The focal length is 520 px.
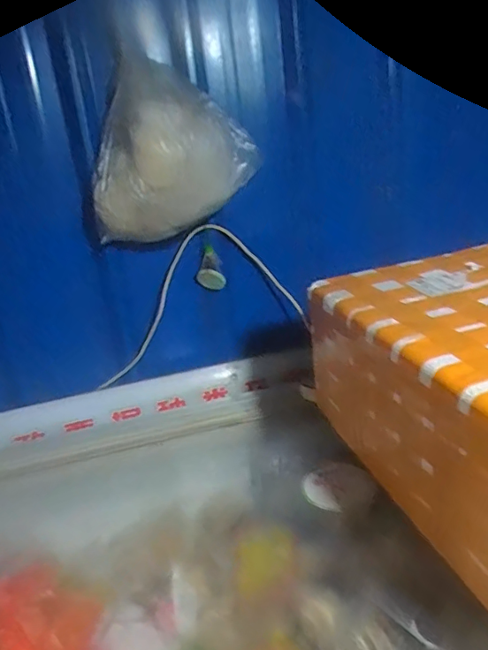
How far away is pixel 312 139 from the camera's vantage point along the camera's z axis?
1.20 meters

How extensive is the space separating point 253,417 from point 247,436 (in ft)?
0.15

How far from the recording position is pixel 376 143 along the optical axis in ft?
4.03

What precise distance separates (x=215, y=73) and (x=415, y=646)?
1.05 meters

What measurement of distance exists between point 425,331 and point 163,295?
0.63 m

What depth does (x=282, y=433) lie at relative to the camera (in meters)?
1.10

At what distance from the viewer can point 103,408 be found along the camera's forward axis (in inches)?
45.25

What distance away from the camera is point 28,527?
103.5 centimetres

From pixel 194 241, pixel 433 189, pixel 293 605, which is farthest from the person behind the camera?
pixel 433 189

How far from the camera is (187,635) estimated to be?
78.2cm

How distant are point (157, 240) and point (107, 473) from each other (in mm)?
494

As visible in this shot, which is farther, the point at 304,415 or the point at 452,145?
the point at 452,145

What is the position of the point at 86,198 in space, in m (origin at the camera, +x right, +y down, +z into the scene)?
(-0.326, -0.262, 1.067)

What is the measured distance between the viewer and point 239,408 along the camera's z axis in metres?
1.11

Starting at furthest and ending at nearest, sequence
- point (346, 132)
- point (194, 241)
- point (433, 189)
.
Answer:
point (433, 189) > point (346, 132) > point (194, 241)

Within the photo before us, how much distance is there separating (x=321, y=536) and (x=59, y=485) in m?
0.54

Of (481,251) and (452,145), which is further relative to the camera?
(452,145)

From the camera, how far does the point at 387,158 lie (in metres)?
1.25

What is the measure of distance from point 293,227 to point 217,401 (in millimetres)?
483

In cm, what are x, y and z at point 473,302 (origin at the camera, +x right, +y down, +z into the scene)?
(32.3, -3.2, 72.6)

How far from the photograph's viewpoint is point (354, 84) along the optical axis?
3.751 feet

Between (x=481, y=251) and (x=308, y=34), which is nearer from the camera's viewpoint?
(x=481, y=251)

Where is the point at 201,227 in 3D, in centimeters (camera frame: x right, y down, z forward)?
(-8.7, -19.9, 105.3)
